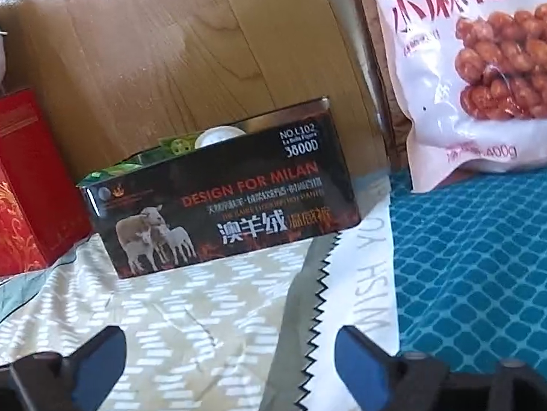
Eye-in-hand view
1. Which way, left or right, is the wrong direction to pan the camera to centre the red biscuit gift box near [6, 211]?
right
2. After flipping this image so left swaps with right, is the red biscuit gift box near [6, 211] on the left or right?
right
